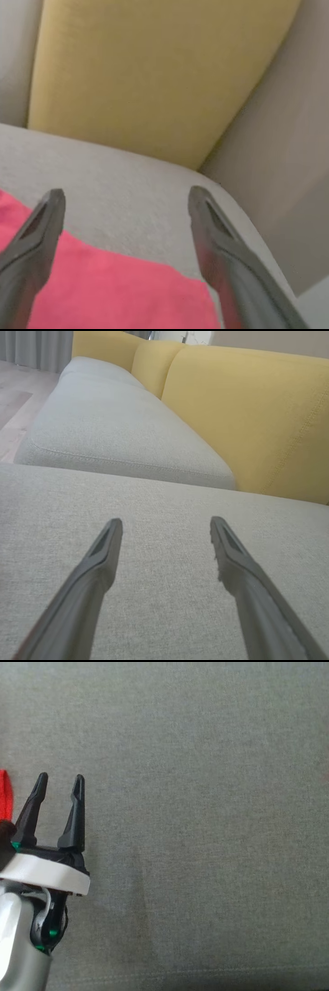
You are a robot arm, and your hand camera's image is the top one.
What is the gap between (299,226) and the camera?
0.446m

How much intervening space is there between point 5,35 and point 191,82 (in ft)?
1.243

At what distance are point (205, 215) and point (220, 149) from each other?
18.17 inches

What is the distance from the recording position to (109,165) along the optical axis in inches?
13.92

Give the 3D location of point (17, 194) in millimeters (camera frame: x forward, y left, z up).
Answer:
(244, 123, -26)

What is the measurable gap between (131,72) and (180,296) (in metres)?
0.291

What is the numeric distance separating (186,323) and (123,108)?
0.308 m

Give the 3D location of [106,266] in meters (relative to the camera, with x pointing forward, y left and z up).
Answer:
(0.186, 0.036, -0.063)

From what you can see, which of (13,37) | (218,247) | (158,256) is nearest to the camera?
(218,247)

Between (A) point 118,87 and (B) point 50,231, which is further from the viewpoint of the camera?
(A) point 118,87

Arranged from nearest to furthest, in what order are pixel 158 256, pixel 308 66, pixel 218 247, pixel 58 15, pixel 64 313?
pixel 218 247 → pixel 64 313 → pixel 158 256 → pixel 58 15 → pixel 308 66

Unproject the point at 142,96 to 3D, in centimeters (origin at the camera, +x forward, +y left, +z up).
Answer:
(42.4, 3.2, 9.3)

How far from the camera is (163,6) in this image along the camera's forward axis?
35.9 centimetres

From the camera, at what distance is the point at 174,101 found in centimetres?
44.4

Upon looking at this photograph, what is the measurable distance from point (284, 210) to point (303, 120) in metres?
0.122

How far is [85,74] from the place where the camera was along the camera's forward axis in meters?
0.390

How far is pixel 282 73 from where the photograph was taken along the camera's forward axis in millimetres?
459

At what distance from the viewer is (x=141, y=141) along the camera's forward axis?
473 mm

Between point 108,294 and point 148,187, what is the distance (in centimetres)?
18.2

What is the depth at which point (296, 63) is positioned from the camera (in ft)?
1.454

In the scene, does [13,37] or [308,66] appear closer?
[308,66]

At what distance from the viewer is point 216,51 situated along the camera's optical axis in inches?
16.21

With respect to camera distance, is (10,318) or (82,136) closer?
(10,318)
